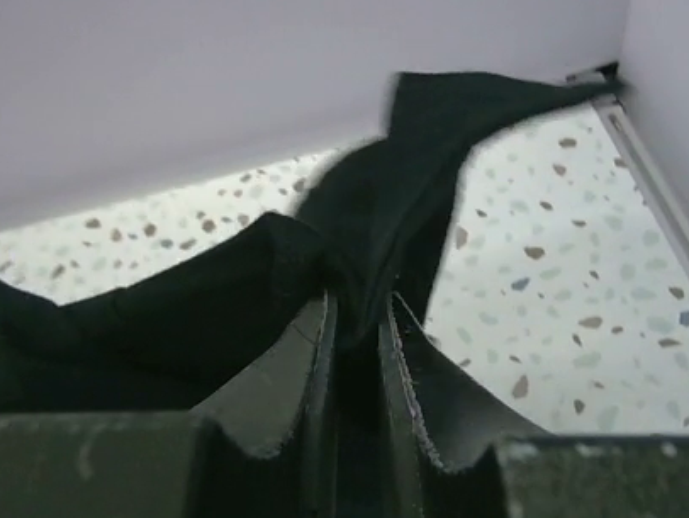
depth check: the speckled table at x=572, y=284 vs the black t-shirt at x=148, y=318, which is farther Answer: speckled table
depth check: the surface at x=633, y=119 vs the surface at x=671, y=63, which is farther Answer: surface at x=633, y=119
depth check: the surface at x=467, y=282 vs the surface at x=370, y=365, which is farther Answer: surface at x=467, y=282
does the surface at x=253, y=87 exceed 36 centimetres in distance from the camera Answer: Yes
how far the speckled table at x=572, y=284 from the surface at x=671, y=63
Give it in cm. Number only. Answer: 24.6
How far is the surface at x=554, y=61 from me, looking through this camera in cm? Number only. Answer: 75.9
